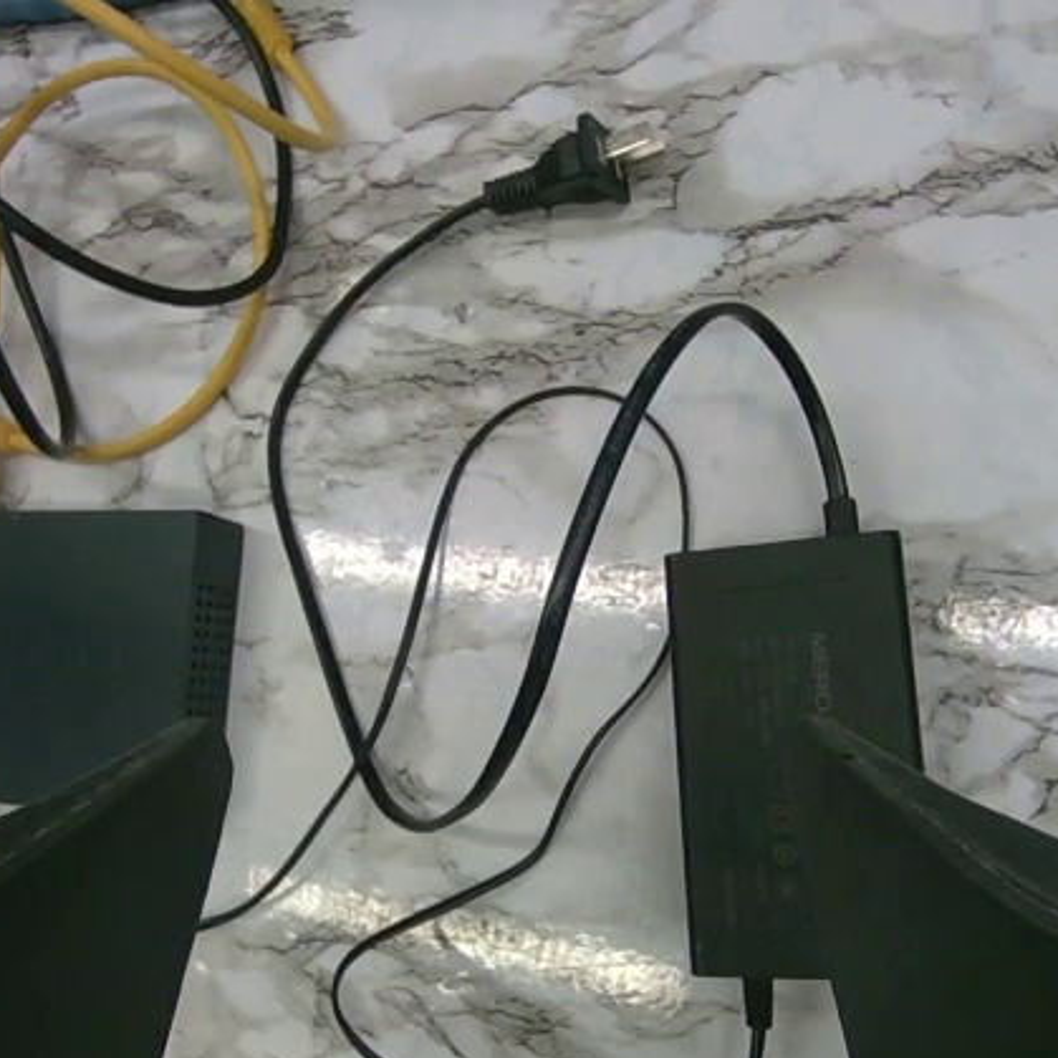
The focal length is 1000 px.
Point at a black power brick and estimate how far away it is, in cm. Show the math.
Pixel: (791, 632)
Endpoints: (787, 545), (812, 978)
Size in pixels = √((812 − 787)² + (978 − 545)²) = 434 px
Physical size ≈ 10.3 cm
Distance = focal length × physical size / size in pixels = 1000 × 10.3 / 434 = 23.7 cm
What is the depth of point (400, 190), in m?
0.333
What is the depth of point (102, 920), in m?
0.107
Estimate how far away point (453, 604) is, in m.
0.309
